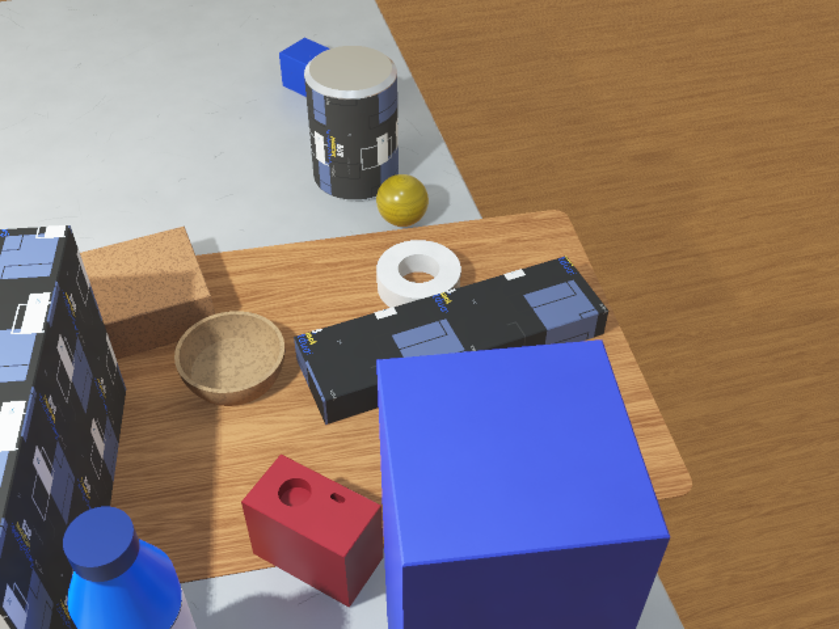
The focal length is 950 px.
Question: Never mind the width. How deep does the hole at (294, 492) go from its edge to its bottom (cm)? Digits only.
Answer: 1.0

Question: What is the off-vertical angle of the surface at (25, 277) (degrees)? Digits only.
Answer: 90

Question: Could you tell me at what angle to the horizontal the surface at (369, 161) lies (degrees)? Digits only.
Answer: 90

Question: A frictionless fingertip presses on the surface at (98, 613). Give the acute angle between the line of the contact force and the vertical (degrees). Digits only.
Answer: 69

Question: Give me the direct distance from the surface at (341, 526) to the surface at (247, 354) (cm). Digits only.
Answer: 19.9

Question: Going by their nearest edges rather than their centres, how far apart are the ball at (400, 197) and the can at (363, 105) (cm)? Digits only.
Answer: 1.3

